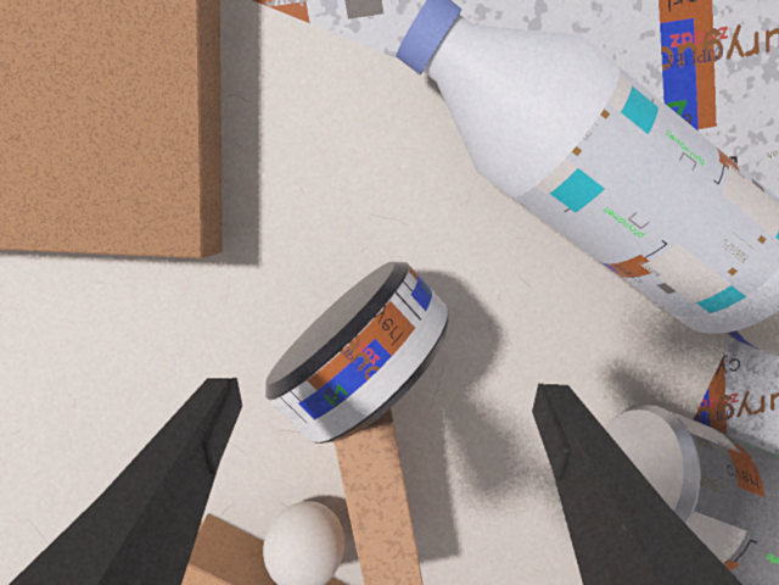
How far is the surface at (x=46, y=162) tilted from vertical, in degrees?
90 degrees

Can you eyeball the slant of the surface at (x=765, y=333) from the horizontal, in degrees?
90 degrees

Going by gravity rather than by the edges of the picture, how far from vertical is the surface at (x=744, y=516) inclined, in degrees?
71 degrees

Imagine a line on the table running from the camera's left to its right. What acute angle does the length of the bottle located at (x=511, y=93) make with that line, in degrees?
34 degrees

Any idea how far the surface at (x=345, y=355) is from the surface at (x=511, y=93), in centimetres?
11.8 cm

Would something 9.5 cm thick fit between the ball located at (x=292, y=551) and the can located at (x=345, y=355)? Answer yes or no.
No

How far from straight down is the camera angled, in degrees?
11 degrees

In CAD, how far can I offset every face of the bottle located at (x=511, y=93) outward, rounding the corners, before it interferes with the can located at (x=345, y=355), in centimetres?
5.2 cm

